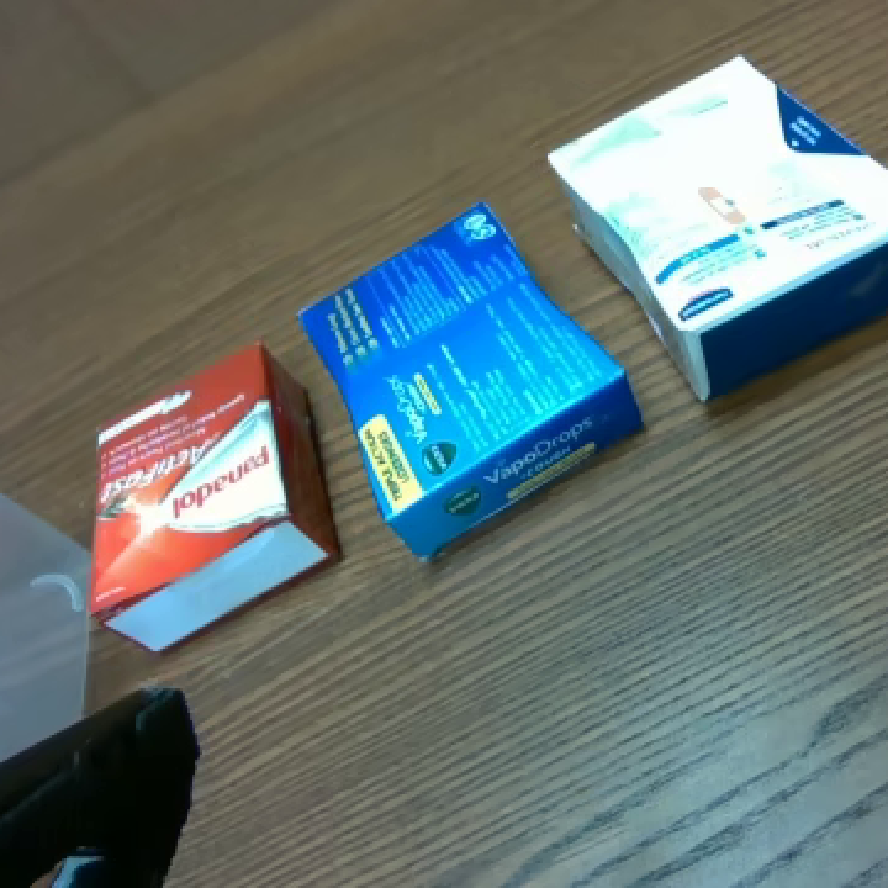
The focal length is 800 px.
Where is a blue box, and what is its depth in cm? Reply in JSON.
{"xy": [474, 378], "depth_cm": 24.5}
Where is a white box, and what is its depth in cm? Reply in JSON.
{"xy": [743, 218], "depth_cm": 23.7}
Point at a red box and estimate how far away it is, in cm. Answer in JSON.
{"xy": [203, 497], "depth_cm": 25.5}
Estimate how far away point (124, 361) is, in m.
0.37
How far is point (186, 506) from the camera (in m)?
0.25
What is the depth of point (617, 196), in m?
0.26
